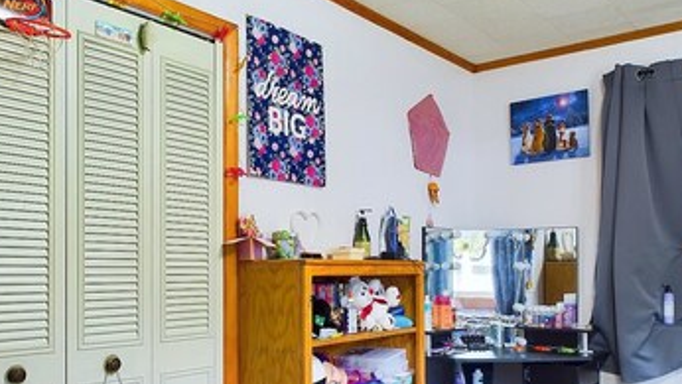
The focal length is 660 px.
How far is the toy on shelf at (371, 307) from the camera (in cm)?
267.8
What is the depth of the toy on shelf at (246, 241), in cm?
245.1
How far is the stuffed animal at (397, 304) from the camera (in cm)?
282.2
